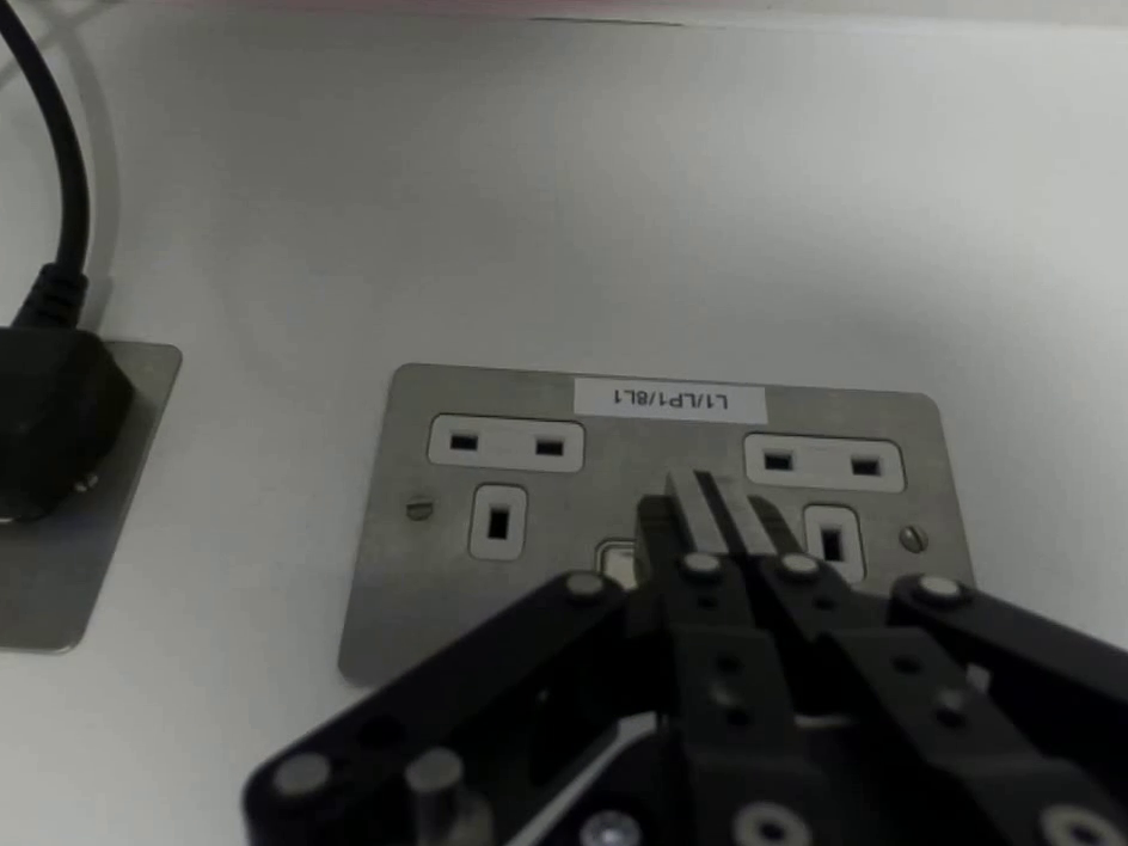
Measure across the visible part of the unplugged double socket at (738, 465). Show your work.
Physical size ~ 15.2 cm
Edge pixels: (362, 530), (943, 430)
Size in pixels = sqrt((943 - 362)**2 + (530 - 430)**2) = 590 px
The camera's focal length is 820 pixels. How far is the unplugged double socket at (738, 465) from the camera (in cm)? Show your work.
Depth = focal length * physical size / size in pixels = 820 * 15.2 / 590 = 21.1 cm
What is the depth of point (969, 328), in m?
0.233
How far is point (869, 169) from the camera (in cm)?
26.5
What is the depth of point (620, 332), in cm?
23.1
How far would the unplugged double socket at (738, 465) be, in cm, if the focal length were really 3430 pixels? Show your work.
Depth = focal length * physical size / size in pixels = 3430 * 15.2 / 590 = 88.4 cm
